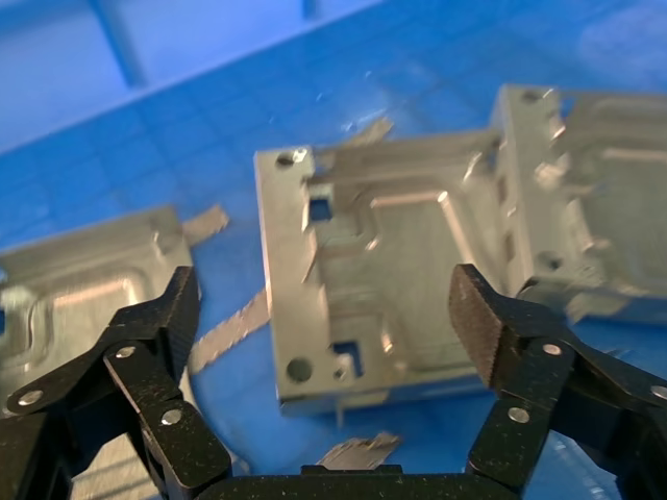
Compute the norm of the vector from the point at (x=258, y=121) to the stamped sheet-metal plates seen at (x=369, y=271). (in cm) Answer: About 13 cm
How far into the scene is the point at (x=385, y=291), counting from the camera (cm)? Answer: About 20 cm
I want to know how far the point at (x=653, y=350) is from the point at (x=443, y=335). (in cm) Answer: About 10 cm
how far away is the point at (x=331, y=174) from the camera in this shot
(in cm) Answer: About 22 cm
